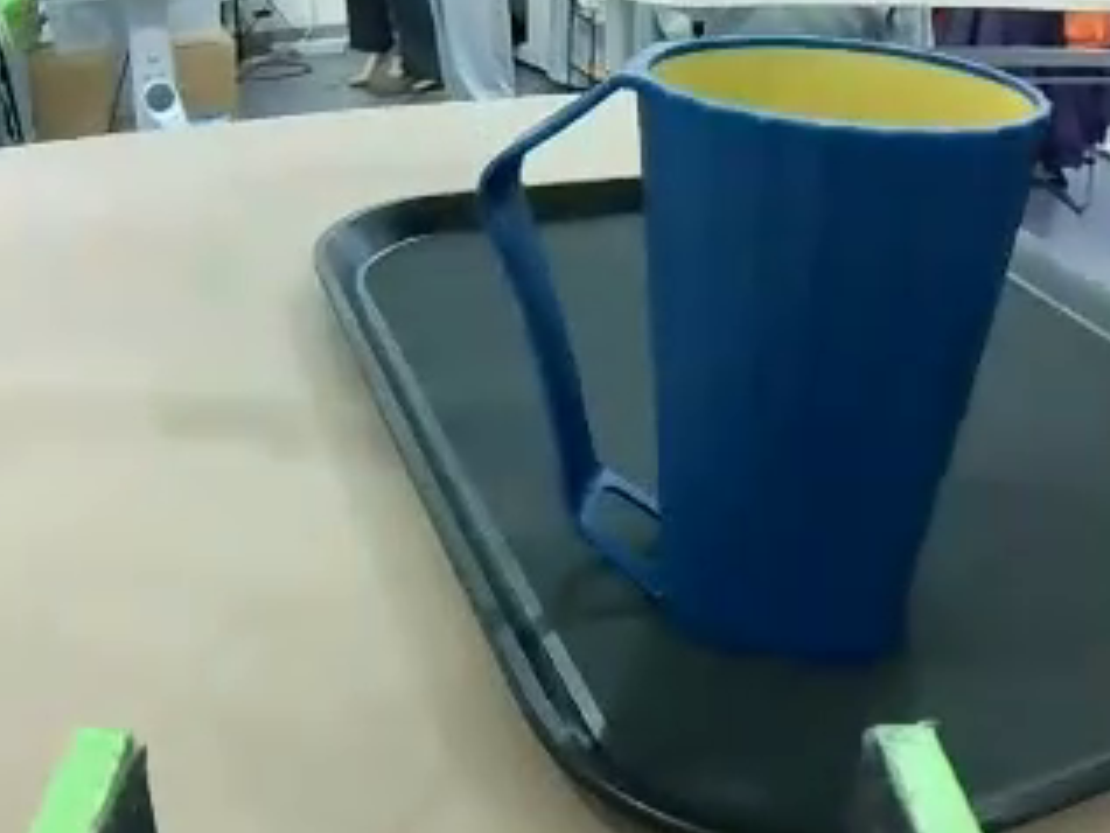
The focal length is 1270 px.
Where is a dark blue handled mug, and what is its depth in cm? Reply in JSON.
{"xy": [831, 187], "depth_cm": 20.1}
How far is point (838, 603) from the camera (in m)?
0.252
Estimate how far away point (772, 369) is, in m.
0.223
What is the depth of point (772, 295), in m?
0.215
